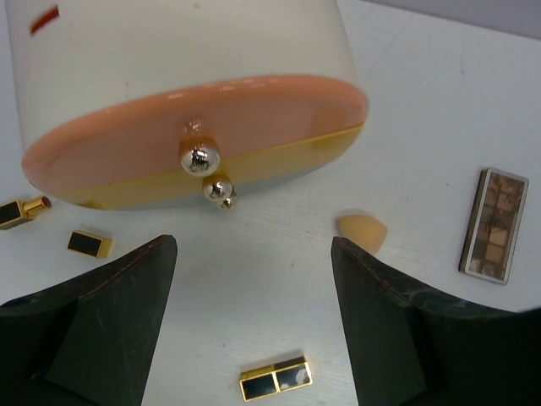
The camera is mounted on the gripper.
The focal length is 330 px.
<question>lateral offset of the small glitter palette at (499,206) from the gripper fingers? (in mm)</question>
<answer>Right by 281 mm.</answer>
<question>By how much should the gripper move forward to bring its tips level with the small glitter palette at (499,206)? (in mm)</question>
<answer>Roughly 165 mm.</answer>
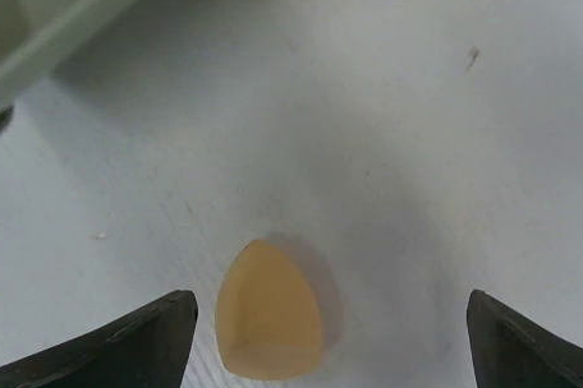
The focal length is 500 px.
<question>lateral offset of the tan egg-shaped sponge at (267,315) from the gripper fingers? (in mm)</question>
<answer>Left by 24 mm.</answer>
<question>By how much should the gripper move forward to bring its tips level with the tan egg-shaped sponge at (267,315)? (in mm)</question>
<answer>Roughly 12 mm.</answer>
